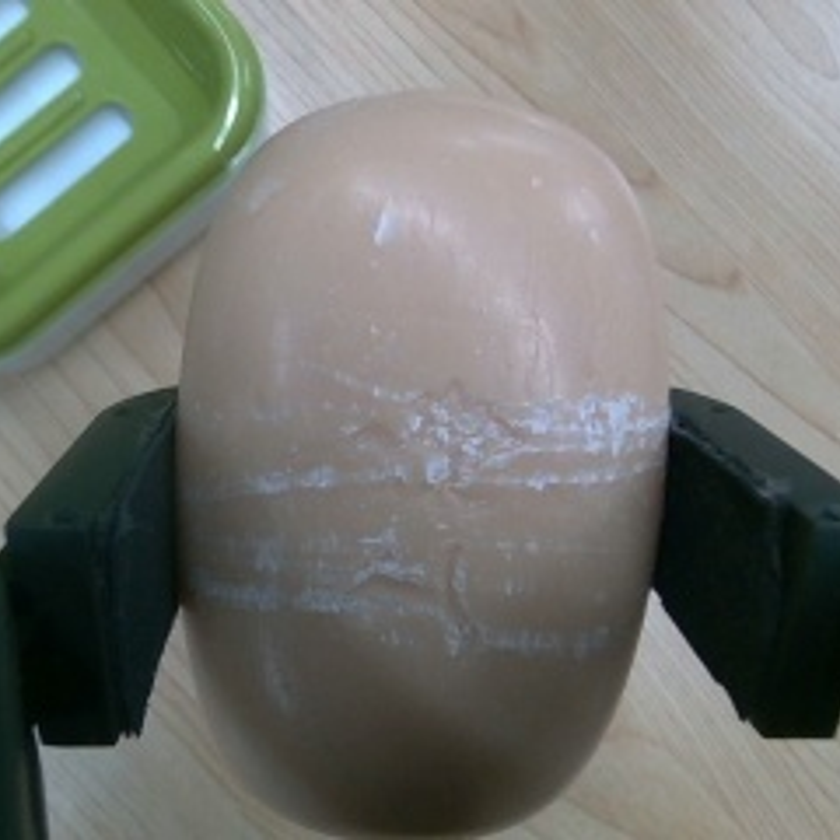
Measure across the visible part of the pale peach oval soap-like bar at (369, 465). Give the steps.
Real size ≈ 5.4 cm
Endpoints: (180, 465), (663, 465)
Apparent size = 663 − 180 = 483 px
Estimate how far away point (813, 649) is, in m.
0.07
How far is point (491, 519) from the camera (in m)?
0.08
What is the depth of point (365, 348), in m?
0.08
